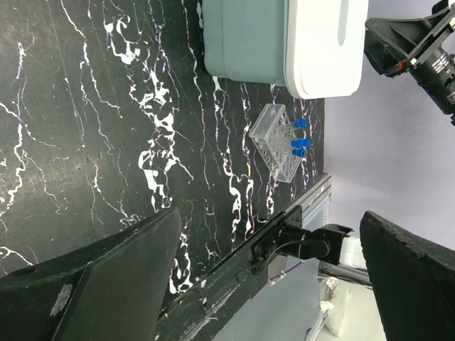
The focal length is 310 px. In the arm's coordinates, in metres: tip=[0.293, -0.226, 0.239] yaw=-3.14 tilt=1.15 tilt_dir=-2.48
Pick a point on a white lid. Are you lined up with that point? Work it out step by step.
White lid: at (327, 28)
Going straight down, the gripper lands at: (40, 157)
Error right in the picture ≈ 0.228 m
Error up in the picture ≈ 0.118 m
Picture right, in the arm's axes = (cos(yaw), sin(yaw)) = (cos(-3.14), sin(-3.14)) = (-1.000, -0.002)
Picture up, in the arm's axes = (-sin(yaw), cos(yaw)) = (0.002, -1.000)
Move = error right · picture right + error up · picture up = 0.228 · (-1.000, -0.002) + 0.118 · (0.002, -1.000) = (-0.228, -0.118) m
Goal = tip + move = (0.293, -0.226) + (-0.228, -0.118) = (0.065, -0.344) m
Length of the move = √((-0.228)² + (-0.118)²) = 0.257 m
Lined up (within 0.02 m)? 0.257 ≥ 0.02, so no
